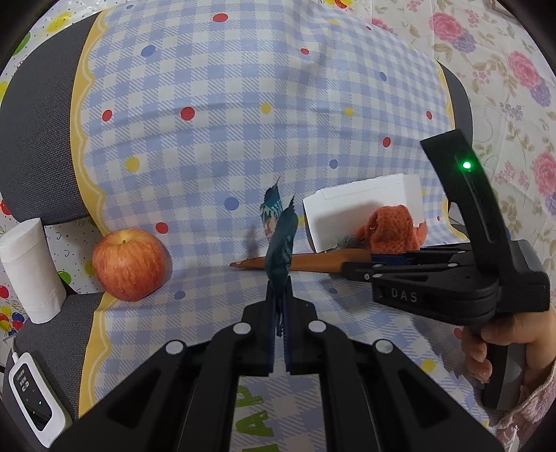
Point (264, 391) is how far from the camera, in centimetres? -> 11.6
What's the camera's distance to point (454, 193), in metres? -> 0.082
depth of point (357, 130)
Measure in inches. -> 8.9
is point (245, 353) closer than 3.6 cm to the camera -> No.
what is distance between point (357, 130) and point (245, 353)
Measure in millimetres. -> 256
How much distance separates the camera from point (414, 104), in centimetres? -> 23.4
